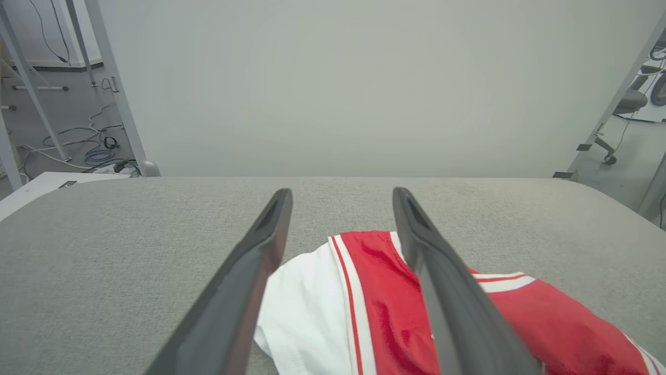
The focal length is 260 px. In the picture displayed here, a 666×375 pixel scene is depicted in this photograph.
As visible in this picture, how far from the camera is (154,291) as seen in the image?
0.235 m

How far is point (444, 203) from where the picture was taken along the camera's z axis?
1.323 ft

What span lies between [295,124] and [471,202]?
406mm

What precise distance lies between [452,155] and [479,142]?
73 millimetres

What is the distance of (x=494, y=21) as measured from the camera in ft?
1.630

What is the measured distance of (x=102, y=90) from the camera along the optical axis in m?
1.795

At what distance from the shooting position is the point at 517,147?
66.8 centimetres

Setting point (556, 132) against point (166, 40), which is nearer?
point (166, 40)

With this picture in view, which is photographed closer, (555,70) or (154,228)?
(154,228)

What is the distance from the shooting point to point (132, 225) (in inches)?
11.94

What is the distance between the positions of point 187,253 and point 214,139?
41.1 cm

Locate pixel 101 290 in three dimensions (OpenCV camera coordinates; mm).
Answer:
(-219, 106, 231)

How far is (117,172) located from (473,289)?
122.3cm

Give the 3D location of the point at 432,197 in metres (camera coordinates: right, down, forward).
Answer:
(0.164, 0.030, 0.415)

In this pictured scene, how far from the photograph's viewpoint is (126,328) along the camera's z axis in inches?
8.08

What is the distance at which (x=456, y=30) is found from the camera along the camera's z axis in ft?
1.658

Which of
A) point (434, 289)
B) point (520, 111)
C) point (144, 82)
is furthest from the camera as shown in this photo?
point (520, 111)

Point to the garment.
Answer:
(374, 313)
